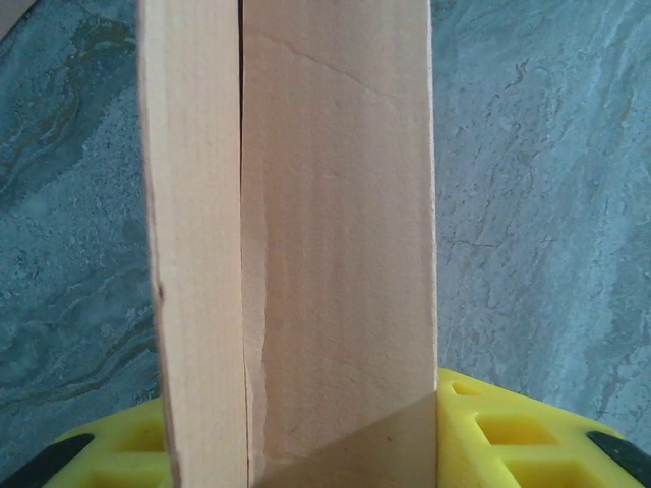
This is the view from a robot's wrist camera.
### How far is the fingertip position from the box located at 306,234? No need to be exact.
The distance separating the box located at 306,234 from the fingertips is 0.04 m.

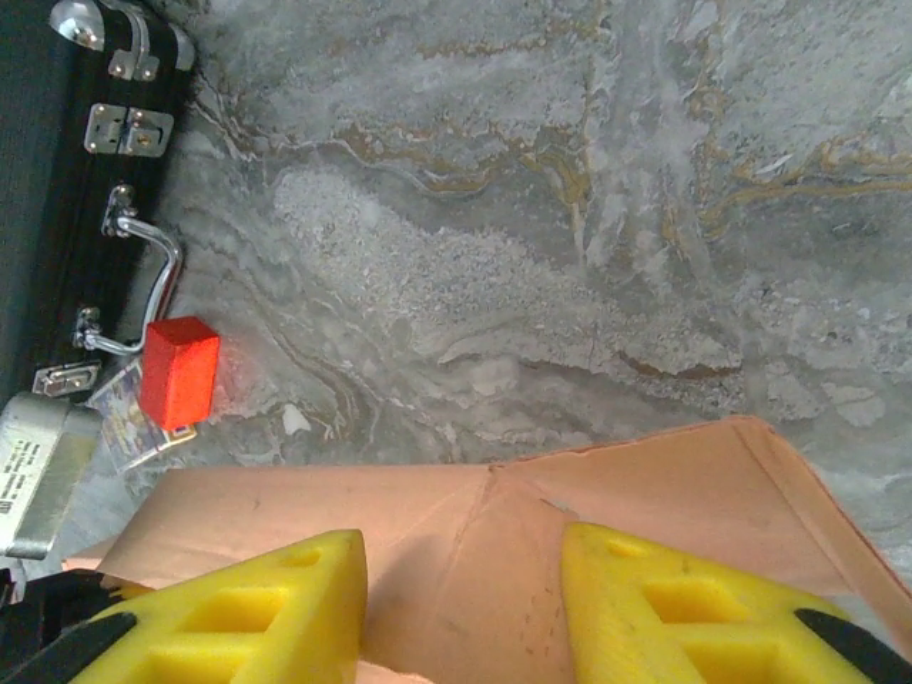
### How far is the fingertip position from the red block located at 181,374? No need to be exact.
The distance separating the red block located at 181,374 from the fingertips is 0.28 m.

